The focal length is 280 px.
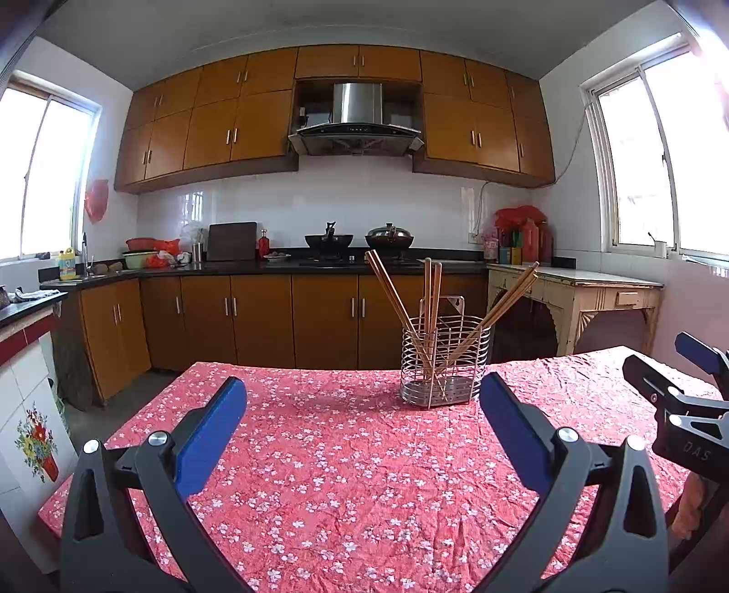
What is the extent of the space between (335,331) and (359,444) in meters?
1.285

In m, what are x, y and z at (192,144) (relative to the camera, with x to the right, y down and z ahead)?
(-1.237, -1.095, 1.529)

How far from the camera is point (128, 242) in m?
1.641

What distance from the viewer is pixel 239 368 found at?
0.530 m

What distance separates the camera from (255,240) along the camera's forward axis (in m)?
1.974

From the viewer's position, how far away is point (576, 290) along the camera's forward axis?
2.609 feet

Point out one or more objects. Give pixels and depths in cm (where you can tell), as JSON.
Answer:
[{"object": "cream side table", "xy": [579, 288], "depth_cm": 79.3}, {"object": "wire metal utensil holder", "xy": [445, 365]}, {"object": "red floral cloth", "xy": [346, 479], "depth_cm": 26.6}]

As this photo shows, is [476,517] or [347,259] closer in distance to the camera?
[476,517]

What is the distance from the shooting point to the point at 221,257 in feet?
6.388

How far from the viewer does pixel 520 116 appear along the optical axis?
1.603 m

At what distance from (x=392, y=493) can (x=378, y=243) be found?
1612mm

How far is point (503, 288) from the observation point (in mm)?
1369

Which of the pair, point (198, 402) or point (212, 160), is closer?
point (198, 402)

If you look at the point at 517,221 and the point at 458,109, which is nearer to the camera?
the point at 458,109

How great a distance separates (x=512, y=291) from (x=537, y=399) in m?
0.213

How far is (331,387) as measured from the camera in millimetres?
484

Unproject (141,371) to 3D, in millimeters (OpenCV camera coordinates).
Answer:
(-1556, 527, 1466)

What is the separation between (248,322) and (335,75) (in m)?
1.757
